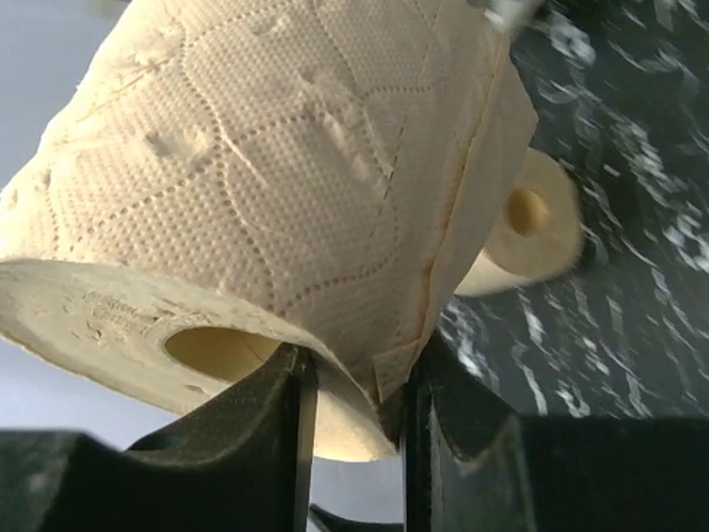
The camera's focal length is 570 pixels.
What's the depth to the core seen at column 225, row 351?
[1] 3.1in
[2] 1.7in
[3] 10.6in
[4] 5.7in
4
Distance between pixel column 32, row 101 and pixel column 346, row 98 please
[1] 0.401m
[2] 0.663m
2
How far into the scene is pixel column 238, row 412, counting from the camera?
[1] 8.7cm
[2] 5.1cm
1
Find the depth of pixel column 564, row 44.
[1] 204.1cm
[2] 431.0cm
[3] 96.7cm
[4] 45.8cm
4
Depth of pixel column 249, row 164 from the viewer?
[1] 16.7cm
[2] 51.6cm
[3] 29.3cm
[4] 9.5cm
4
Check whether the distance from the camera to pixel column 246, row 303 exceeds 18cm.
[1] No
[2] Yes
1
